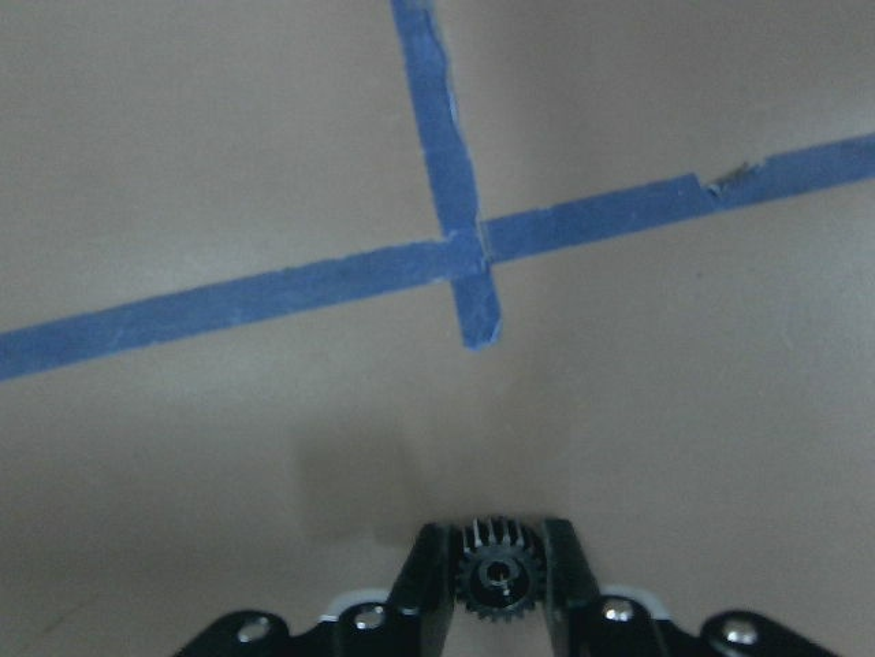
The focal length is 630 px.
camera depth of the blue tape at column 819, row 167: 14.6 cm.
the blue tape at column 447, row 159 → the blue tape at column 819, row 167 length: 8.6 cm.
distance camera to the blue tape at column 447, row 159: 13.8 cm.
